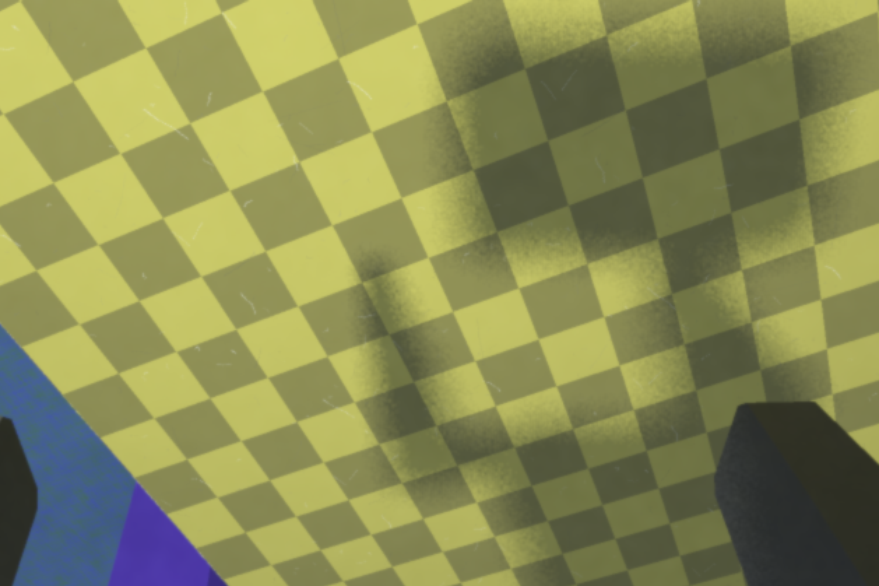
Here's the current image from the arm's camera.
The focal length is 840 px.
Q1. Determine the left-right offset of the surface at (x=604, y=239) from the fingertips.
A1. right 9.7 cm

Q2. the surface at (x=324, y=9) less than 10 cm from the end effector fingertips
A2. no

Q3. For alignment with the surface at (x=832, y=237), is a rightward move of the end effector required?
A3. yes

Q4. With 40 cm more along my pointing direction, would I still be short of the surface at (x=832, y=237)?
A4. no

